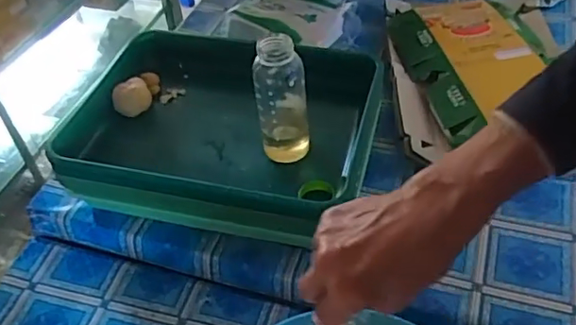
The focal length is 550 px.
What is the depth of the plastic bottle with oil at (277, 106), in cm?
63.3
